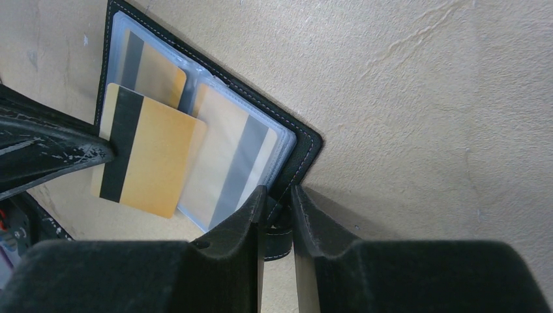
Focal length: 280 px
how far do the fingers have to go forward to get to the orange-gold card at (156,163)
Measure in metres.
0.023
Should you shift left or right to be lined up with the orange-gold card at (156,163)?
left
